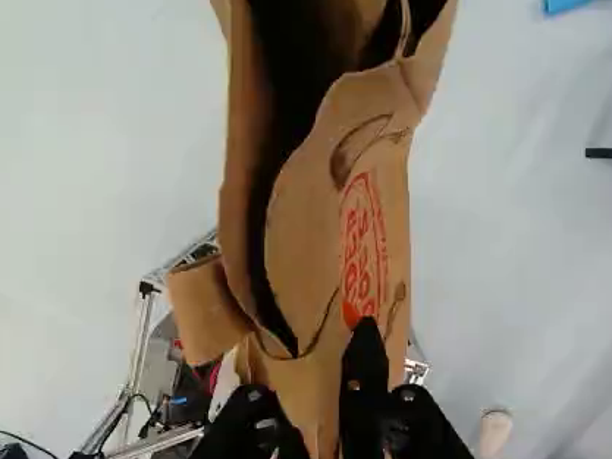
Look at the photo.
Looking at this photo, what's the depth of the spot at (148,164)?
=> 117.0 cm.
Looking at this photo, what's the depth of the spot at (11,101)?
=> 116.1 cm.
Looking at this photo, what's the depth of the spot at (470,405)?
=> 127.9 cm.
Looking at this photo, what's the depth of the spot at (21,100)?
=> 115.7 cm.
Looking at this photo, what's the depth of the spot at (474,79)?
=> 100.3 cm.
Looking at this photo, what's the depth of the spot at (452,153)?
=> 106.1 cm.
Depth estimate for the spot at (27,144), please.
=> 118.9 cm.
